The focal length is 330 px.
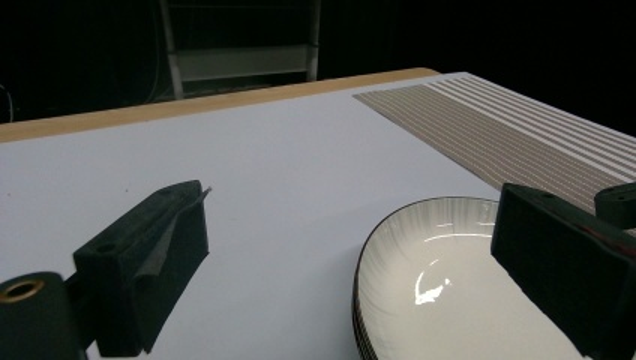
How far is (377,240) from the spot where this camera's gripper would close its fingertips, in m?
0.11

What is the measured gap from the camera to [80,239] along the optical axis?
24.2 cm

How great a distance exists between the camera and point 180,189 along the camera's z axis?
0.274ft

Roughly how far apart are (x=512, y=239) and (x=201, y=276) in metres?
0.20

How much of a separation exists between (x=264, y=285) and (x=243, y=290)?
1.4cm

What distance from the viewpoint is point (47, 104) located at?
1452 mm

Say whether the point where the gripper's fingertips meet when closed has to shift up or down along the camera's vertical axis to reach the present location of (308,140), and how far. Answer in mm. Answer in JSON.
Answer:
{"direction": "up", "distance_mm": 55}

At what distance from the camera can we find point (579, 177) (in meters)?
0.36

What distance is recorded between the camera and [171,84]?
5.306 feet

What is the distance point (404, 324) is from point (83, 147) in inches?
14.01

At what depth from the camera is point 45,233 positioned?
0.24 m

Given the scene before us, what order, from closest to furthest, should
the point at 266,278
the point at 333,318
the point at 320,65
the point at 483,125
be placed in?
1. the point at 333,318
2. the point at 266,278
3. the point at 483,125
4. the point at 320,65

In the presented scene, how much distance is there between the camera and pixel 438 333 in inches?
7.69

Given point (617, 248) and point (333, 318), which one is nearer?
point (617, 248)

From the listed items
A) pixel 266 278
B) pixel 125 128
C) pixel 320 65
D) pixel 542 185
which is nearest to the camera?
pixel 266 278

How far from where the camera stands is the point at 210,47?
1.62 meters

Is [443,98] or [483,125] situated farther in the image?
[443,98]

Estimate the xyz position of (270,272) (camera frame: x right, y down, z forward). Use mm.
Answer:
(-34, 66, 233)

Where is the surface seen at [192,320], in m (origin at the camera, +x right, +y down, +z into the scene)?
(-0.077, 0.086, 0.200)

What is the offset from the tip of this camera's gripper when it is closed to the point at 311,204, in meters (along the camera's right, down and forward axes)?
(-0.016, 0.014, 0.181)

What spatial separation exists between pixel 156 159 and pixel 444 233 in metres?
0.28

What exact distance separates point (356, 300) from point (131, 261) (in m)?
0.13

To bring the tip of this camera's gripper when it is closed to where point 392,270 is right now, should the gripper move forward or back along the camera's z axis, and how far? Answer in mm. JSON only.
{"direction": "forward", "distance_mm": 99}

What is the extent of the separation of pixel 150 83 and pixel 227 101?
4.528 ft

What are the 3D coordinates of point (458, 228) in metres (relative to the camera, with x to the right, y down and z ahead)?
(0.104, 0.036, 0.241)

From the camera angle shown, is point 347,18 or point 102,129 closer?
point 102,129

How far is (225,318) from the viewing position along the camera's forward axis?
7.98 inches
